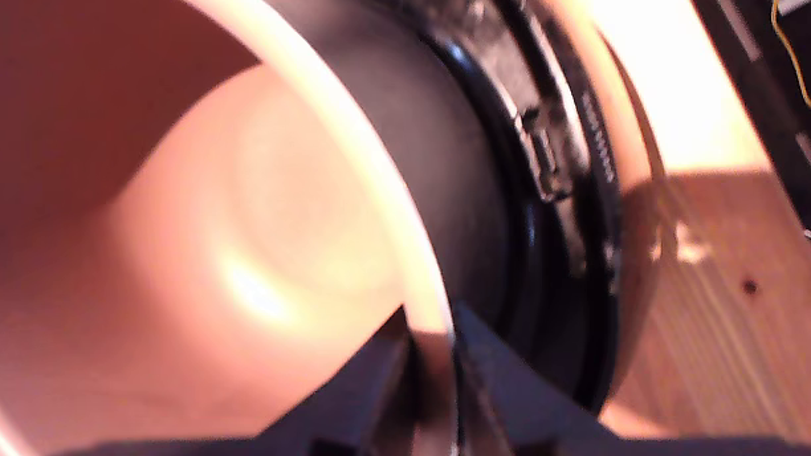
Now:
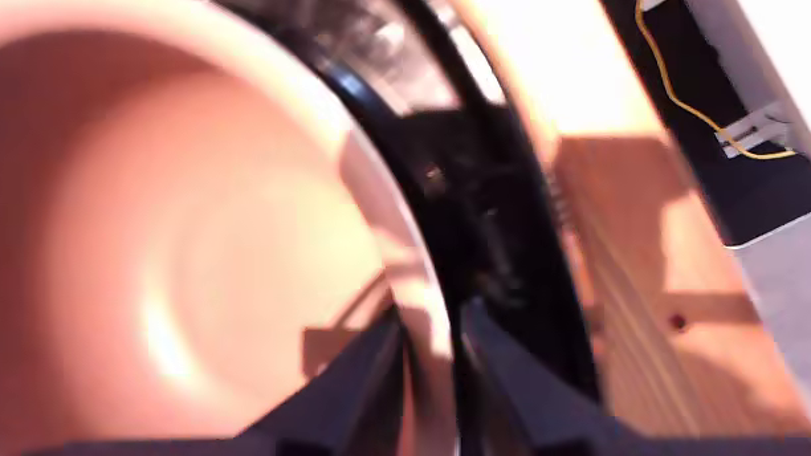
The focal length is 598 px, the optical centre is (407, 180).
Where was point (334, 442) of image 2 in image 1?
on the gripper
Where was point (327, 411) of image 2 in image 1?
on the gripper
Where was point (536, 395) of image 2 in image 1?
on the gripper
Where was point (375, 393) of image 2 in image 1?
on the gripper
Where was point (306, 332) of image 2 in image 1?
hidden
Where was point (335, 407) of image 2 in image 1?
on the gripper
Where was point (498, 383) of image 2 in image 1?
on the gripper
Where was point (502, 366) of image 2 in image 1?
on the gripper
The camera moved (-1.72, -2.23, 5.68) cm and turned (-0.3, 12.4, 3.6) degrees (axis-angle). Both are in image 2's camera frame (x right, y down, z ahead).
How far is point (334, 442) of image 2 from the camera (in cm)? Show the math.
Same point in image 1: it moves with the camera, so can't triangulate
Estimated depth ≈ 7.8 cm
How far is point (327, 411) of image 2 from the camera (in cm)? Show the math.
Same point in image 1: it moves with the camera, so can't triangulate
Estimated depth ≈ 8.7 cm
